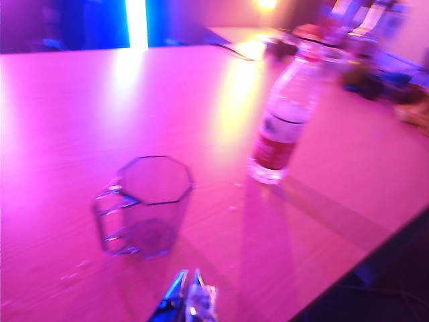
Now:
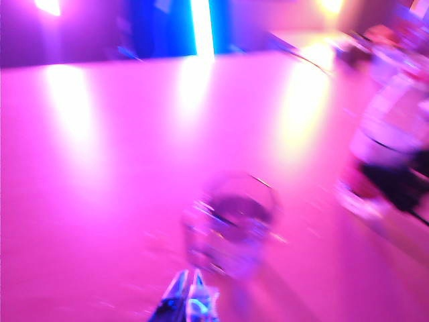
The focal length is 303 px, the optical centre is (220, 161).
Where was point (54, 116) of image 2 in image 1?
out of view
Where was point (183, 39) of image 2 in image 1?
[117, 33]
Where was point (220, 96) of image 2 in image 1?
[152, 87]
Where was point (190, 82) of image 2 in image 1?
[120, 72]
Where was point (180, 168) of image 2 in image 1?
[107, 155]
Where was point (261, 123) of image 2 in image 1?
[192, 111]
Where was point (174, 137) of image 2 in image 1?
[101, 126]
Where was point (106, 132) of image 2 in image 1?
[25, 122]
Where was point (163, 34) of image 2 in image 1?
[95, 26]
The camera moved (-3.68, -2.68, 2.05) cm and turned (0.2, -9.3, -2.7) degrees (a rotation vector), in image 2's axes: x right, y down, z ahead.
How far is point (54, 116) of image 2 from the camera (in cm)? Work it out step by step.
In image 1: out of view, so can't triangulate
Depth ≈ 60.4 cm
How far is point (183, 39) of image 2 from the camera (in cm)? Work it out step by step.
In image 1: (117, 33)
Lens distortion: small
Without the rotation = (117, 33) rotated by (-0.2, 9.3, 2.7) degrees = (175, 36)
Parallax in x = 175 − 183 = -8 px, too small to triangulate
Depth ≈ 136.7 cm
